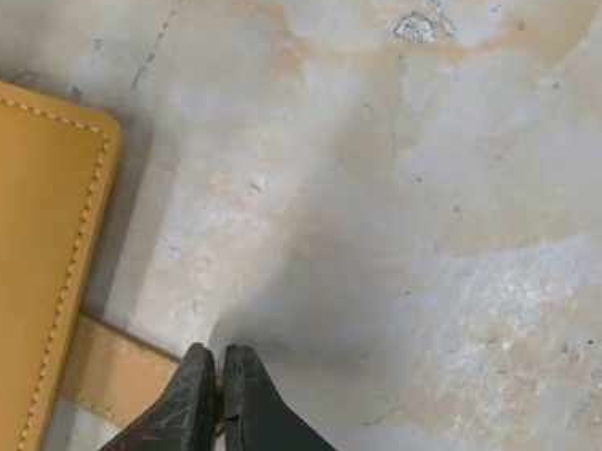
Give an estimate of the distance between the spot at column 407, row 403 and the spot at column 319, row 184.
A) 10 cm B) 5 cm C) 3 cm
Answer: B
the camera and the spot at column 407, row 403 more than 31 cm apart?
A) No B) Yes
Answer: A
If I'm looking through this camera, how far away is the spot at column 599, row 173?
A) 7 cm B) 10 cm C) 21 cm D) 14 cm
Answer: D
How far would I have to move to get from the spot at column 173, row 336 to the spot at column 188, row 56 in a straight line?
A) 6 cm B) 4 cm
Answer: A
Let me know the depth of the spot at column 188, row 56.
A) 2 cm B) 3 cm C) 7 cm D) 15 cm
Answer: D
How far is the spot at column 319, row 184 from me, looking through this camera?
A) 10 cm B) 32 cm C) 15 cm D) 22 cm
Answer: C
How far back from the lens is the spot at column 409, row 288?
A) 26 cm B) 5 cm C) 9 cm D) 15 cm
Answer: D
